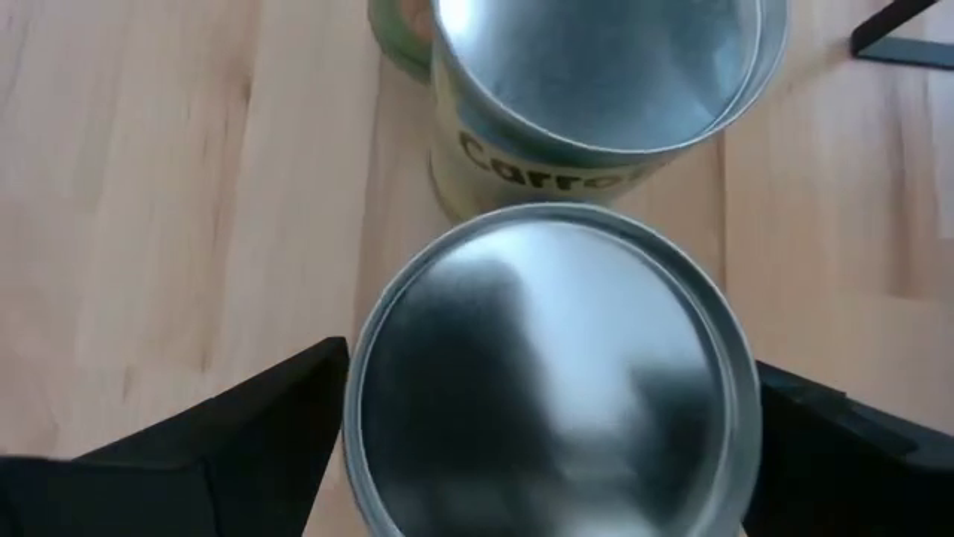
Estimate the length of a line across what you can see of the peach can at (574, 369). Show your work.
True span: about 6.3 cm
Edge pixels: (351, 369), (755, 369)
Apparent span = 755 - 351 = 404 px
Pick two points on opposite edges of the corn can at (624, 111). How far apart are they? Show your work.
True span: about 6.0 cm
Edge pixels: (436, 111), (744, 111)
Apparent span = 744 - 436 = 308 px
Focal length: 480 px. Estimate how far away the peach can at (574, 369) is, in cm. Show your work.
Depth = focal length * true span / apparent span = 480 * 6.3 / 404 = 7.5 cm
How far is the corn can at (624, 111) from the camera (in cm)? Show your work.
Depth = focal length * true span / apparent span = 480 * 6.0 / 308 = 9.4 cm
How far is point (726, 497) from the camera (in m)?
0.07
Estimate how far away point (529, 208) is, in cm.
7.9
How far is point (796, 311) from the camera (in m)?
0.19
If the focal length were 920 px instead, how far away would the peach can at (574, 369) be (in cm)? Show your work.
Depth = focal length * true span / apparent span = 920 * 6.3 / 404 = 14.3 cm
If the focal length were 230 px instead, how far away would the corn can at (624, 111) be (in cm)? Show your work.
Depth = focal length * true span / apparent span = 230 * 6.0 / 308 = 4.5 cm
